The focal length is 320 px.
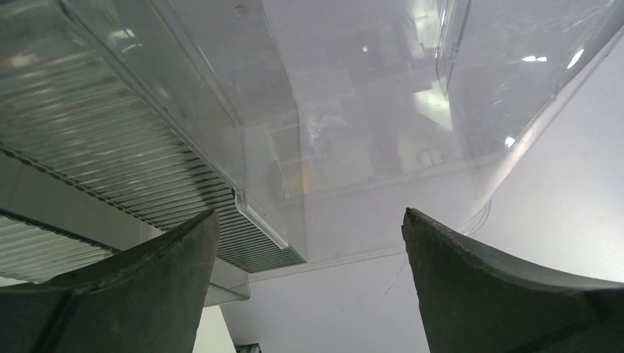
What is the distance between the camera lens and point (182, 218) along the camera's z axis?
15.0 cm

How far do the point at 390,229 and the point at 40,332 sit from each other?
45.0 centimetres

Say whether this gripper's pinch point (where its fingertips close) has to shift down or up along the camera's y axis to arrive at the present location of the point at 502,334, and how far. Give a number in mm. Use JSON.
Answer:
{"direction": "down", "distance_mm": 18}

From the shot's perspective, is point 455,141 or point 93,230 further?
point 455,141

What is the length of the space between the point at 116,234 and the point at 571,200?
0.549m

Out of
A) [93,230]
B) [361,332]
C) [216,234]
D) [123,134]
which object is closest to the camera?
[123,134]

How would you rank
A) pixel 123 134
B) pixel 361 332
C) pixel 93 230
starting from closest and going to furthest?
pixel 123 134 < pixel 93 230 < pixel 361 332

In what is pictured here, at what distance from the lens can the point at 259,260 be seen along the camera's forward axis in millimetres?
237

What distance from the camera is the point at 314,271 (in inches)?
19.52

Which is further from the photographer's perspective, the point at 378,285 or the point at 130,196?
the point at 378,285

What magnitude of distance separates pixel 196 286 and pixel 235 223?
51 millimetres

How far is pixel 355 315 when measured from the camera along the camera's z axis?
513 millimetres

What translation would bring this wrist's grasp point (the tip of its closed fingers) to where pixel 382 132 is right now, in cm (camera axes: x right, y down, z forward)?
(9.6, -8.0, 28.6)

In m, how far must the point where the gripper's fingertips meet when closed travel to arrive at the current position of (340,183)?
0.312

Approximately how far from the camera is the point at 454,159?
438 mm

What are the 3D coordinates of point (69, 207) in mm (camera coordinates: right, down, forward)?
(-88, 11, 113)

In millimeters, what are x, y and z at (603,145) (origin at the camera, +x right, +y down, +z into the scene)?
(395, -44, 428)

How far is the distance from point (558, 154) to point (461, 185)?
0.138 metres

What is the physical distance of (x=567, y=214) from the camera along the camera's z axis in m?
0.450

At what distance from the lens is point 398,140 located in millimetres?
436

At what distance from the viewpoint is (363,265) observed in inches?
19.27

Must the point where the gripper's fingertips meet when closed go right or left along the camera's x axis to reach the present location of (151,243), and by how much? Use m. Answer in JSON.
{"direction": "left", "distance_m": 0.050}

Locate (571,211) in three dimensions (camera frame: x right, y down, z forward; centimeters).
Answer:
(37.0, 4.8, 44.9)

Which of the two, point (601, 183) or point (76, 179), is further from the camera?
point (601, 183)

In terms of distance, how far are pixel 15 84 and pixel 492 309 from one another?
12.6 cm

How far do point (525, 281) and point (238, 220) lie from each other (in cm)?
13.1

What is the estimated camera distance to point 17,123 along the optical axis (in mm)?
85
